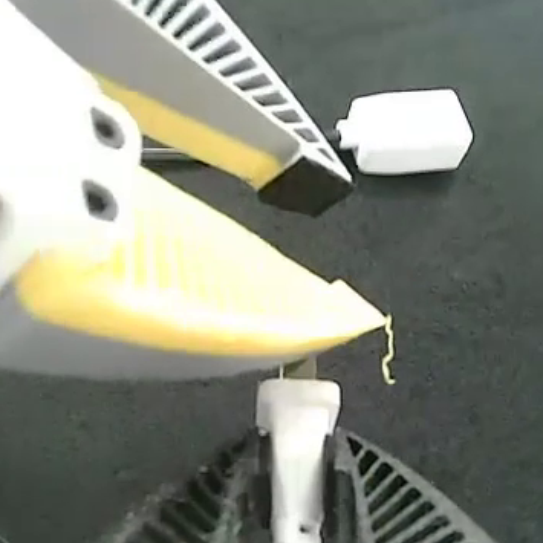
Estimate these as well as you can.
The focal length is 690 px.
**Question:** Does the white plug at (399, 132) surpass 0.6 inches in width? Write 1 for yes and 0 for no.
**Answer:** 1

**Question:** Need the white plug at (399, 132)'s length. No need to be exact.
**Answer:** 2 inches.

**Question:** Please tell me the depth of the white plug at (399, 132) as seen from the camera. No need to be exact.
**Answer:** 11 inches.

